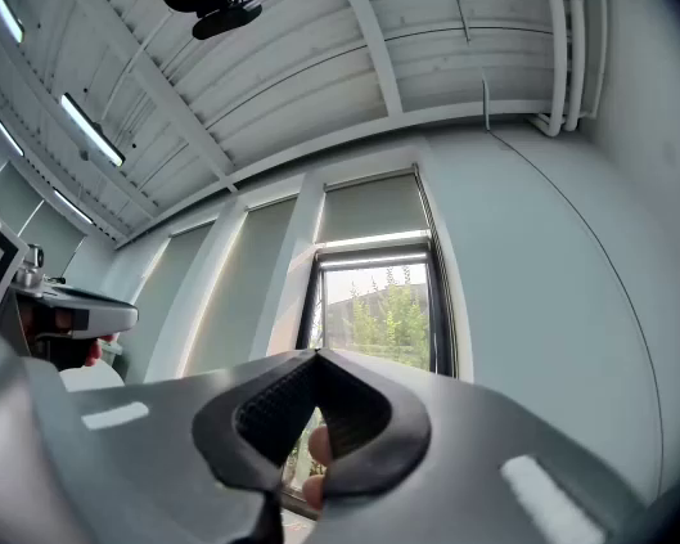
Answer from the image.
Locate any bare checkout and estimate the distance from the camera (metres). not in this picture
